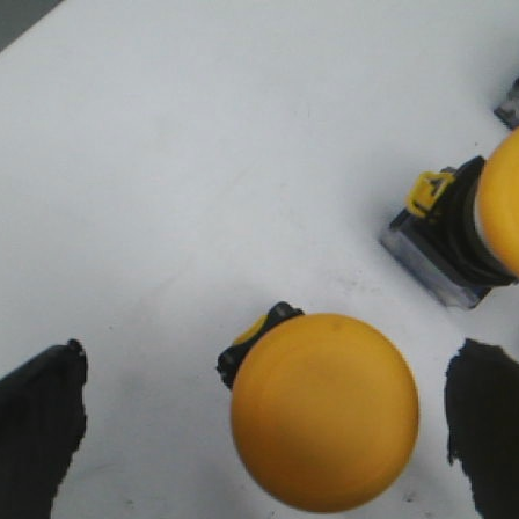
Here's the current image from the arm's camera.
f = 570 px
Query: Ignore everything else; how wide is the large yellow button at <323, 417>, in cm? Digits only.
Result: 3.7
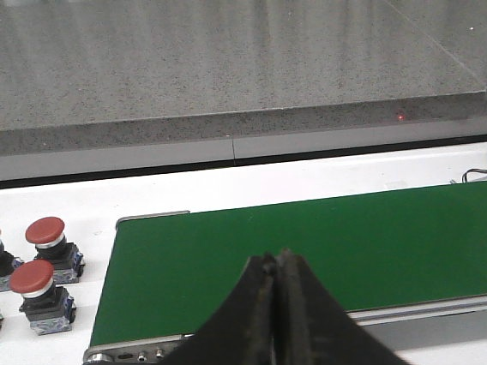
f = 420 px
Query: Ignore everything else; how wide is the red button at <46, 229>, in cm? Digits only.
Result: 3.7
